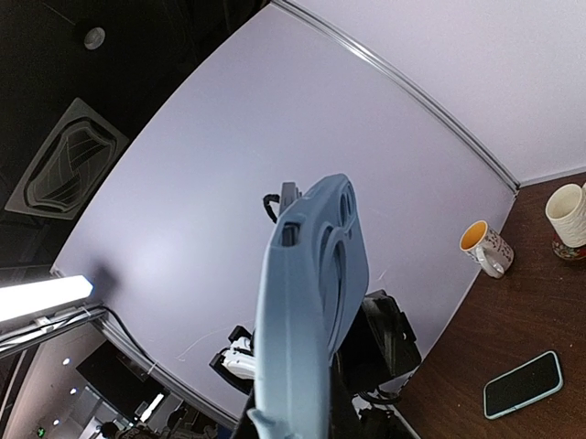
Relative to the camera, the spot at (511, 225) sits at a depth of 70.0 cm.
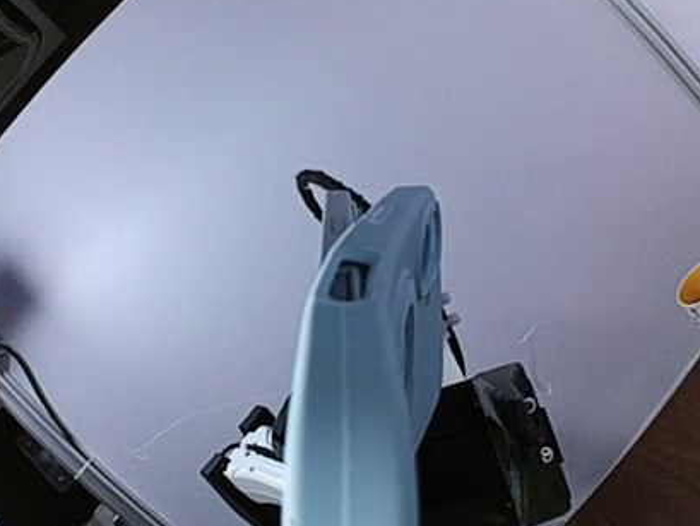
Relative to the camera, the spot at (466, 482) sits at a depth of 22.3 cm.
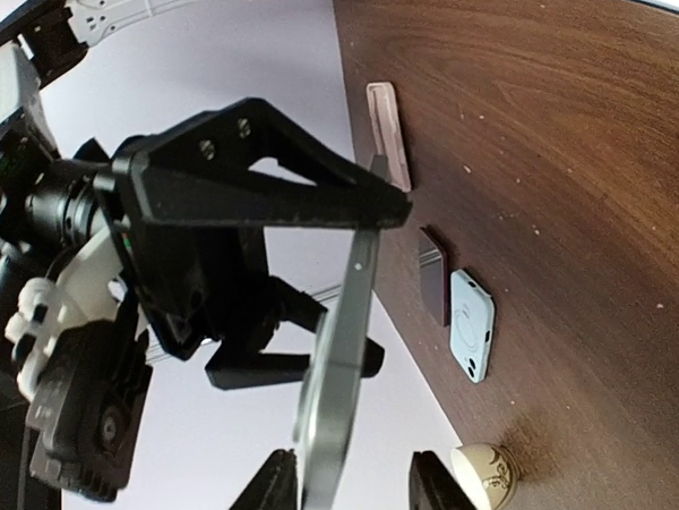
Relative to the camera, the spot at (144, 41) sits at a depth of 51.4 cm.
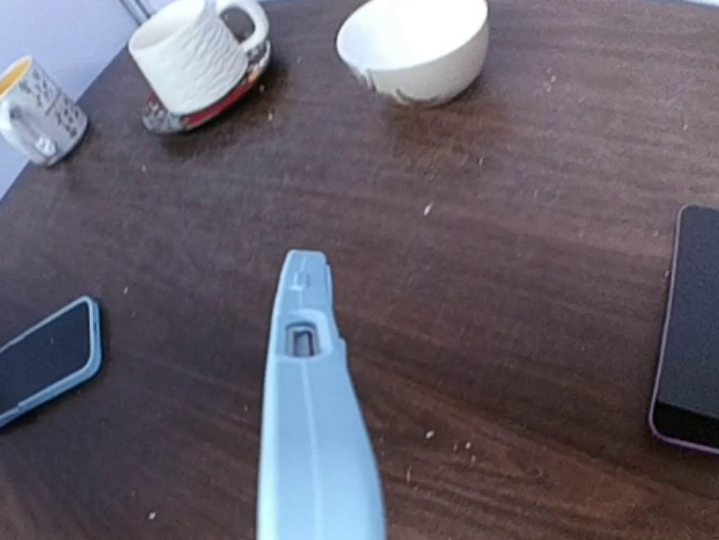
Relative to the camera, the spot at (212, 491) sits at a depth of 30.4 cm.
